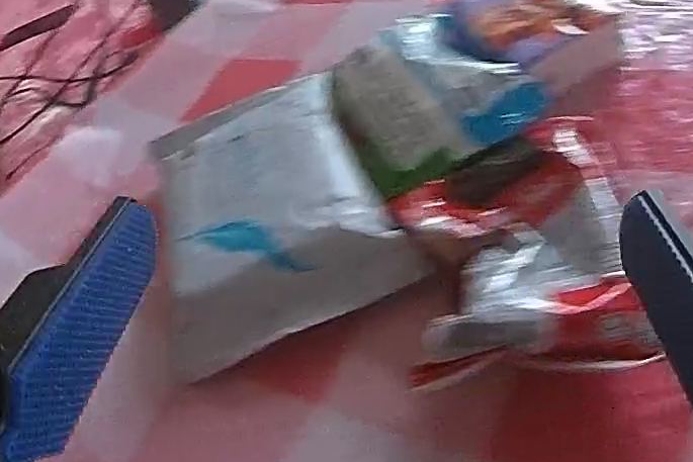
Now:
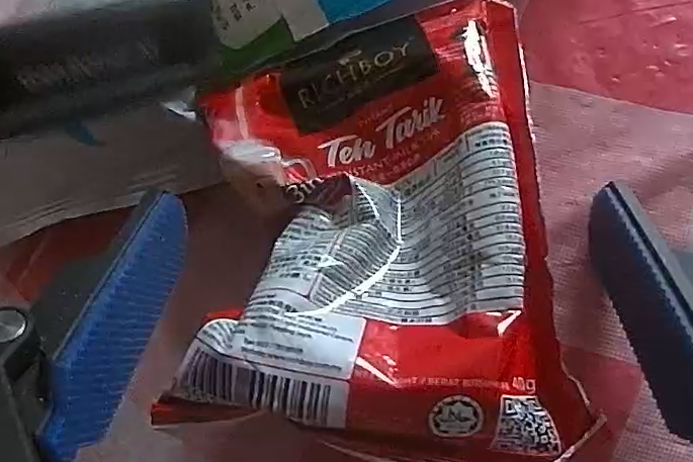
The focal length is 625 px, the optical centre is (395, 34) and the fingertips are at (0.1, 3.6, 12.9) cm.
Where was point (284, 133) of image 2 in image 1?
[460, 211]
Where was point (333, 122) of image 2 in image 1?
[490, 200]
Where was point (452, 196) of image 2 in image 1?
[576, 224]
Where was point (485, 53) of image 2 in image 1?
[583, 148]
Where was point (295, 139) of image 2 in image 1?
[468, 213]
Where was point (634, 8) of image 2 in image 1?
[664, 117]
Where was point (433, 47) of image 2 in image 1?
[544, 147]
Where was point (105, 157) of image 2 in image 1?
[313, 278]
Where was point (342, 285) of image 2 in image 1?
[522, 278]
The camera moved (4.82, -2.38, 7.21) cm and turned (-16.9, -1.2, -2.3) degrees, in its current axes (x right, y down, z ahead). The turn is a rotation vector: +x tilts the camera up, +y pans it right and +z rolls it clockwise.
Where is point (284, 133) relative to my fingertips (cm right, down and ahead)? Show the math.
Same point in image 1: (460, 211)
Lens distortion: small
Without the rotation = (460, 211) rotated by (16.9, 1.2, 2.3) degrees = (467, 25)
Shift in x = 467 - 284 = 183 px
Pixels from centre = 467 - 395 = 72 px
Depth = (focal length * move right - pixels from centre * move ahead) / shift = (625 * 4.82 - 72 * 7.21) / 183 = (3012.5 - 519.12) / 183 = 2493.38 / 183 = 13.6 cm
Right of the camera = (x - centre x) * depth / focal length = (284 - 395) * 13.6 / 625 = -2.4 cm
Down from the camera = (y - centre y) * depth / focal length = (133 - 34) * 13.6 / 625 = 2.2 cm
From the fingertips = (right, down, depth) - fingertips = (-2.4, 2.2, 13.6) - (0.1, 3.6, 12.9) = (-2.5, -1.4, 0.7) cm
If I closed now, would that point be between the fingertips? maybe
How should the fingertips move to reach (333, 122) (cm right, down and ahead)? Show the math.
Same point in image 1: (490, 200)
Lens distortion: small
Without the rotation = (490, 200) rotated by (16.9, 1.2, 2.3) degrees = (497, 16)
Shift in x = 497 - 333 = 164 px
Pixels from centre = 497 - 395 = 102 px
Depth = (focal length * move right - pixels from centre * move ahead) / shift = (625 * 4.82 - 102 * 7.21) / 164 = (3012.5 - 735.42) / 164 = 2277.08 / 164 = 13.9 cm
Right of the camera = (x - centre x) * depth / focal length = (333 - 395) * 13.9 / 625 = -1.4 cm
Down from the camera = (y - centre y) * depth / focal length = (122 - 34) * 13.9 / 625 = 2.0 cm
From the fingertips = (right, down, depth) - fingertips = (-1.4, 2.0, 13.9) - (0.1, 3.6, 12.9) = (-1.5, -1.6, 1.0) cm
If I closed now, would that point be between the fingertips? maybe
